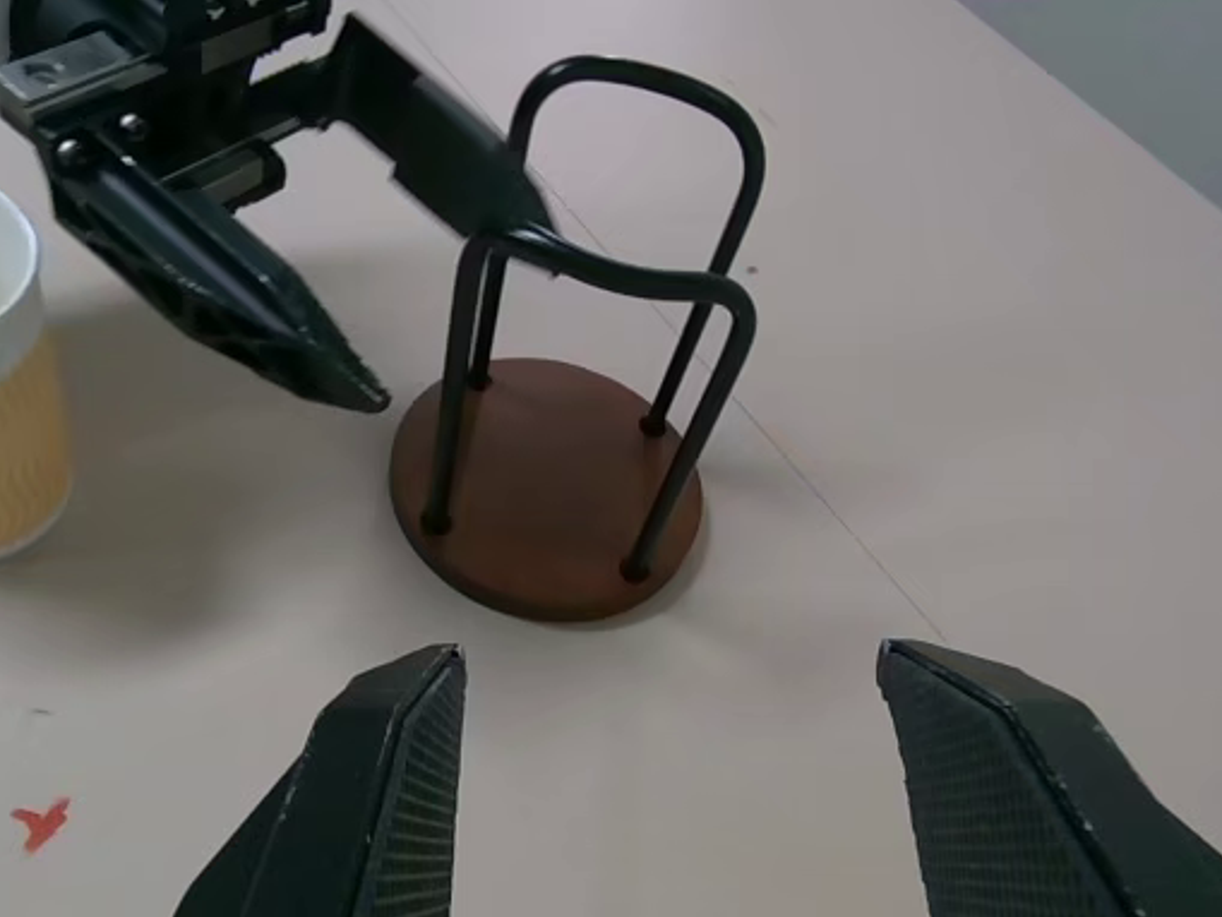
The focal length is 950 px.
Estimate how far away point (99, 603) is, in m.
0.262
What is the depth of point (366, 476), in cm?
30.4
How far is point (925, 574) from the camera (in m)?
0.339
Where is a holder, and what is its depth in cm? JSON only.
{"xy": [546, 488], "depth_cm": 30.9}
